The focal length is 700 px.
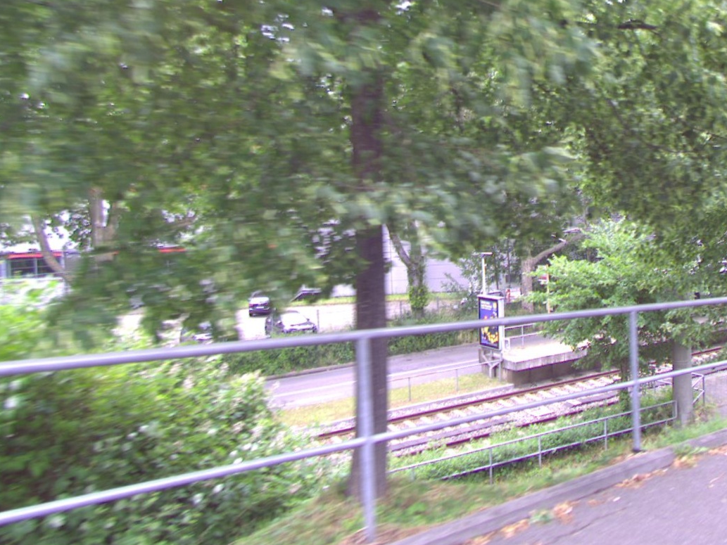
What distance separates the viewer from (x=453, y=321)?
3612 cm

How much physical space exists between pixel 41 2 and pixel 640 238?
277 inches

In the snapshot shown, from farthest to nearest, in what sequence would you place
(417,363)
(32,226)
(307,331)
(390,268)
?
(307,331)
(417,363)
(390,268)
(32,226)

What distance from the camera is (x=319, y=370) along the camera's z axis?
3256 centimetres

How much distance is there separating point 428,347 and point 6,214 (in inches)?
1299

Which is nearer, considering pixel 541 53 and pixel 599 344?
pixel 541 53

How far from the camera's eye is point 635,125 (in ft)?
15.1

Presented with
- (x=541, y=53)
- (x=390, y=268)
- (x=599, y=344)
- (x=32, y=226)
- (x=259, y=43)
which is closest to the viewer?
(x=541, y=53)

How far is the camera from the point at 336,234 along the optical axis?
3267mm

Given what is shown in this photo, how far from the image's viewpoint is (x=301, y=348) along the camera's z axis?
3248 centimetres

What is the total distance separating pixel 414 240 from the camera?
9.82ft

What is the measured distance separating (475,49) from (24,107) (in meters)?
1.89

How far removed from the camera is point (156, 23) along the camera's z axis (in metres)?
2.64

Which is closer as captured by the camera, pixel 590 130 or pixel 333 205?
pixel 333 205

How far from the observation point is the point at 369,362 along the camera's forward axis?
33.4 meters

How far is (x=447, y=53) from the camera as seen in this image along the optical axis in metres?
2.52

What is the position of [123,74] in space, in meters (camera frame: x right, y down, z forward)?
(-1.01, -0.81, 3.08)

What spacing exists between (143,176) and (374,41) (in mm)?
1404

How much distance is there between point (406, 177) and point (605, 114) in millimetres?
1996

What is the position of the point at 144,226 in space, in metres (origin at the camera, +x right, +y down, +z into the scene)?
(-0.96, -0.20, 3.24)

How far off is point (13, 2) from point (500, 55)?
1.91 m

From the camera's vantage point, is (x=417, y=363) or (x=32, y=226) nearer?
(x=32, y=226)

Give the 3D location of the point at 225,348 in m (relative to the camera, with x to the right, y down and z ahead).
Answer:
(-1.78, 0.95, 9.59)
